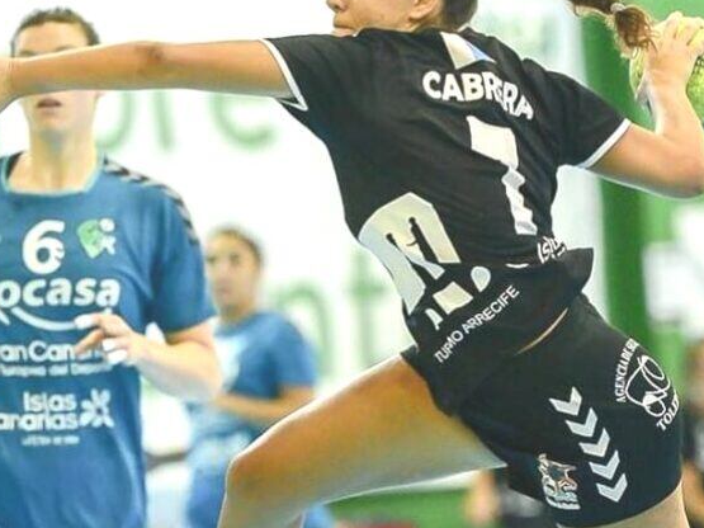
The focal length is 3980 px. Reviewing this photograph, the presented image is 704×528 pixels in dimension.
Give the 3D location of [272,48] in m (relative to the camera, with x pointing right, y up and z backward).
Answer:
(-0.14, 0.37, -6.89)

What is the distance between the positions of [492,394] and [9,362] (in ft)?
5.33

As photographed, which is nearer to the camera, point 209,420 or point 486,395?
point 486,395

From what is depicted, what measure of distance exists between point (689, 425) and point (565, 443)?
39.1 feet

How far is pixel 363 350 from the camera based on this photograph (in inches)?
774

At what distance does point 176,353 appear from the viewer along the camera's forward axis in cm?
850

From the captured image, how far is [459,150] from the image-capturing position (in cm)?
704

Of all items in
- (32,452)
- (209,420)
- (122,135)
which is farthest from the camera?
(122,135)

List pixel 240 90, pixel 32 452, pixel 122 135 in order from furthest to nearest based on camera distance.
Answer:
1. pixel 122 135
2. pixel 32 452
3. pixel 240 90

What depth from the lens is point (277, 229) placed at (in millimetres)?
19491

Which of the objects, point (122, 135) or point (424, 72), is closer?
point (424, 72)

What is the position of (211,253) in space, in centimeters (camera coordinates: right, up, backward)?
(-47, 4, -1336)

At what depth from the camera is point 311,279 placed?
64.2 feet

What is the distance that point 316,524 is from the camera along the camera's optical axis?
43.8 ft

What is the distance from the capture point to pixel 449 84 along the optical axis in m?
7.09

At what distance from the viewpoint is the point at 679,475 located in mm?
7312

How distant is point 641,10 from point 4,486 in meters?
1.69

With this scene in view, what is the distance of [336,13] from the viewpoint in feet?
24.2

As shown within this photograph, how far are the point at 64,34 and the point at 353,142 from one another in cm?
172

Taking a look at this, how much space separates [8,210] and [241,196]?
10798 mm

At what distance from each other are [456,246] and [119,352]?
4.15ft

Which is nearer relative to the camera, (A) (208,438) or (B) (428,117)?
(B) (428,117)

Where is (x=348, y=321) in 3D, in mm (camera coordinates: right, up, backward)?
(-19, -285, -19633)
